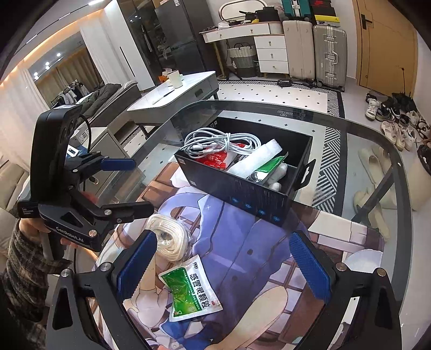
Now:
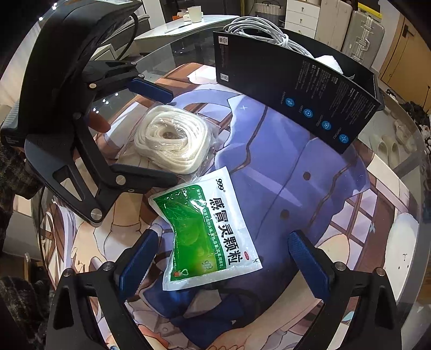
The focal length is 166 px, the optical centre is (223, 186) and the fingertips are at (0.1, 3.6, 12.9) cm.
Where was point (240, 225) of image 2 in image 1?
[208, 287]
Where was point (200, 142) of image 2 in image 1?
[180, 242]
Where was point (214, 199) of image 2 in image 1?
[192, 274]
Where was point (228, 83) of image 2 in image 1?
[196, 186]
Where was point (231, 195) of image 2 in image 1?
[202, 271]
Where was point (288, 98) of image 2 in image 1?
[233, 198]
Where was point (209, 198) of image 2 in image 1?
[189, 274]
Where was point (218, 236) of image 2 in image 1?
[195, 293]
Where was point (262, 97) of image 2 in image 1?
[219, 196]
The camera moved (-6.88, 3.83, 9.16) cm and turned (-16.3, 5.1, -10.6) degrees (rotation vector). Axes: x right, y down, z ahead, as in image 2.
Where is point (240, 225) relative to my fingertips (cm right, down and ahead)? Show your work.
In image 1: (208, 287)
Lens distortion: too large to triangulate
Estimated depth ~ 11.9 cm
Right of the camera = (x - centre x) * depth / focal length = (240 - 223) * 11.9 / 166 = 1.2 cm
Down from the camera = (y - centre y) * depth / focal length = (225 - 186) * 11.9 / 166 = 2.8 cm
From the fingertips = (right, down, depth) - fingertips = (1.2, 2.8, 11.9) - (0.1, 3.6, 12.9) = (1.1, -0.8, -1.0) cm
Between the fingers? yes
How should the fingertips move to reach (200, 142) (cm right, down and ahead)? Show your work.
In image 1: (180, 242)
Lens distortion: too large to triangulate
Estimated depth ~ 13.1 cm
Right of the camera ~ -1.9 cm
Down from the camera ~ -3.6 cm
From the fingertips = (right, down, depth) - fingertips = (-1.9, -3.6, 13.1) - (0.1, 3.6, 12.9) = (-2.0, -7.2, 0.2) cm
Between the fingers? no
